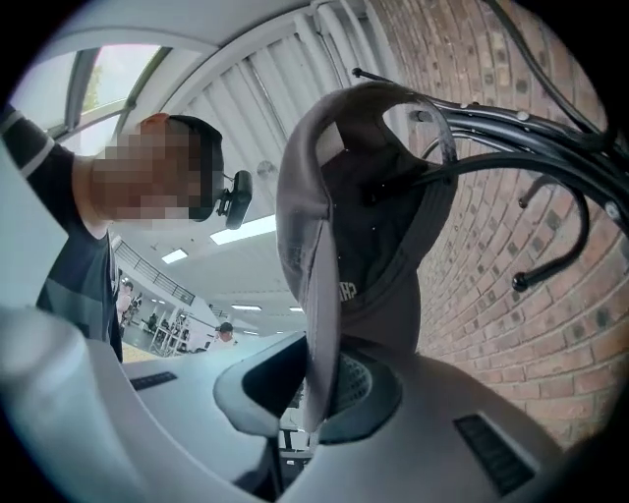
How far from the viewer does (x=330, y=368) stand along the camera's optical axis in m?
0.071

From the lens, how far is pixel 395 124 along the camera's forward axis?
789 millimetres

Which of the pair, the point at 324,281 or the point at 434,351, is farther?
the point at 434,351

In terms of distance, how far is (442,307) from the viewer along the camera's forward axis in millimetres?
752

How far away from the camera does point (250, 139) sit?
1243mm

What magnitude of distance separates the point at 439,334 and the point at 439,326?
2.29 inches

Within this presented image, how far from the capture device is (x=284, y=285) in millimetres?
3389

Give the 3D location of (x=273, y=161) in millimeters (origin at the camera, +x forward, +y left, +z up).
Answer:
(1418, 409, 981)

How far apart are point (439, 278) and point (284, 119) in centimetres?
180.7

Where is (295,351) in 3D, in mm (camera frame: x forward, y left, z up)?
(81, 10, -60)

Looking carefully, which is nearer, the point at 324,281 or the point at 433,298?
the point at 324,281

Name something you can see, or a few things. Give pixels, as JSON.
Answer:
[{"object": "black coat stand", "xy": [511, 160]}]

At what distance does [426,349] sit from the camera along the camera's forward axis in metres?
0.969

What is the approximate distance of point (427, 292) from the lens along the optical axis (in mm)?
1019

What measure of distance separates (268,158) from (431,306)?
79.76 inches

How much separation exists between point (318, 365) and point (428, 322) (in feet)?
4.545

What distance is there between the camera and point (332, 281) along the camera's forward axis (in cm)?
8.3
